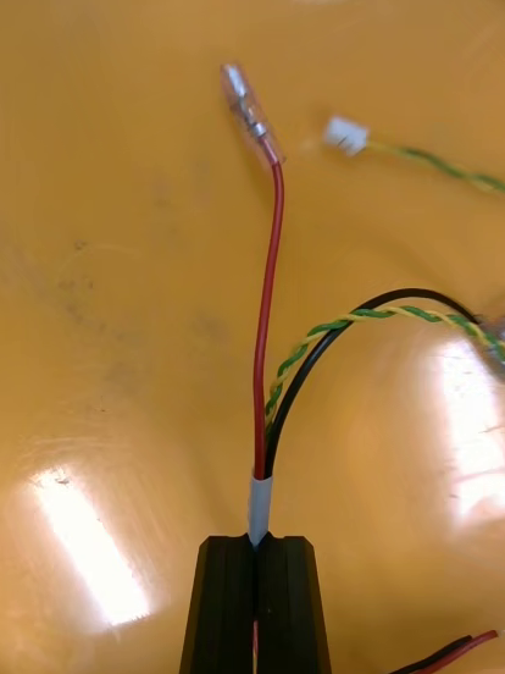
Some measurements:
Input: In this picture, how far from the camera is the point at [451, 364] in cm? Digits only.
Output: 12.2
Input: Which is closest to the camera between the point at [6, 194] and the point at [288, 484]?
Output: point at [6, 194]
Input: What is the depth value of the point at [400, 241] in cm? Digits only.
Output: 11.3
Input: Between the point at [173, 68] and the point at [48, 81], how far is it in cm? Digits only.
Output: 2.9
Input: i need the depth for the point at [236, 496]
Give it in cm. Digits only.
Output: 13.9
Input: What depth would a depth sensor at the camera report for the point at [48, 81] in cm? Digits only.
Output: 10.7
